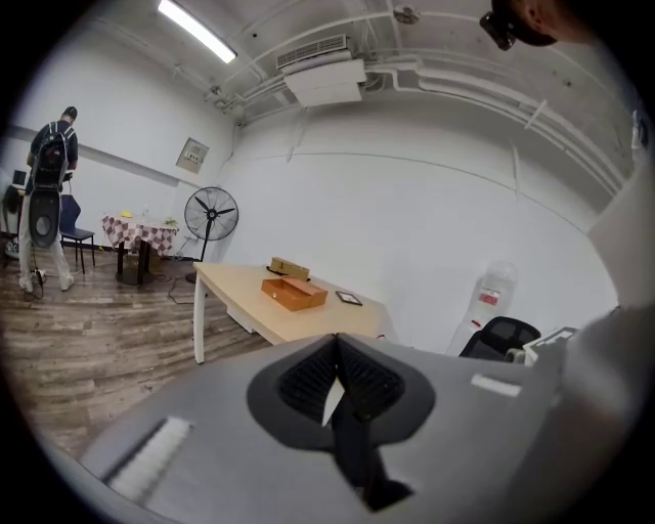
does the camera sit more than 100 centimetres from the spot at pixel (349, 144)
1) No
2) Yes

2) Yes

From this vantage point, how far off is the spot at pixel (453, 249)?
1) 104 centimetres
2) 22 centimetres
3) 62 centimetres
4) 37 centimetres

1) 104 centimetres

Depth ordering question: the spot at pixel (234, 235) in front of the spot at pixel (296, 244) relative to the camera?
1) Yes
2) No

2) No

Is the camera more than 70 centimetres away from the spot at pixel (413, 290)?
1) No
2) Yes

2) Yes

